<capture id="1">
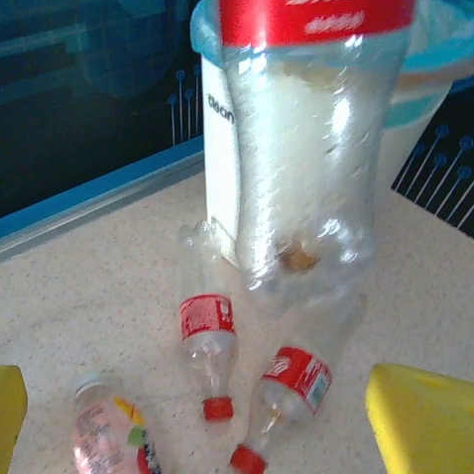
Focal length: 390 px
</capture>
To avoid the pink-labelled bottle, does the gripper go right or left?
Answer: right
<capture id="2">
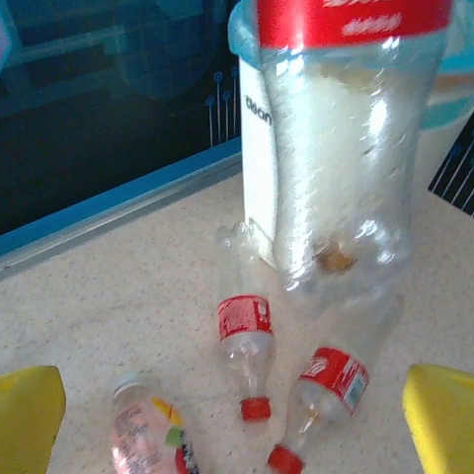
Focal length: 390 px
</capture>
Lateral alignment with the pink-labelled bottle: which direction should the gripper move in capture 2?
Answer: left
